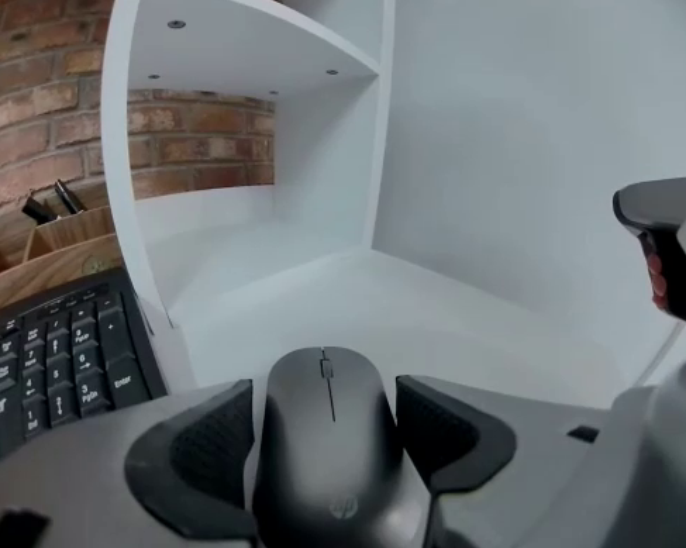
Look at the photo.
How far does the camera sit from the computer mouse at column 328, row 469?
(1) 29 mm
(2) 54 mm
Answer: (2) 54 mm
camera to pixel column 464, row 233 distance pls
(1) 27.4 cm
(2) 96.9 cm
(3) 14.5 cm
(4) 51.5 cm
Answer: (4) 51.5 cm
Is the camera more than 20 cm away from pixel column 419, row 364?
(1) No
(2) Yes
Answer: (1) No
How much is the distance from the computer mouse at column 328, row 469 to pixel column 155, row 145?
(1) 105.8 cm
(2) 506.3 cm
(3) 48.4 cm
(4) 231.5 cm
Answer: (3) 48.4 cm
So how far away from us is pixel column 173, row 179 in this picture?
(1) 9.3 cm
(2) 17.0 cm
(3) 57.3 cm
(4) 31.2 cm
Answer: (4) 31.2 cm
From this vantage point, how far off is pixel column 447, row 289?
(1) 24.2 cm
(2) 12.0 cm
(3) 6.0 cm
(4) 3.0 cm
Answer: (1) 24.2 cm
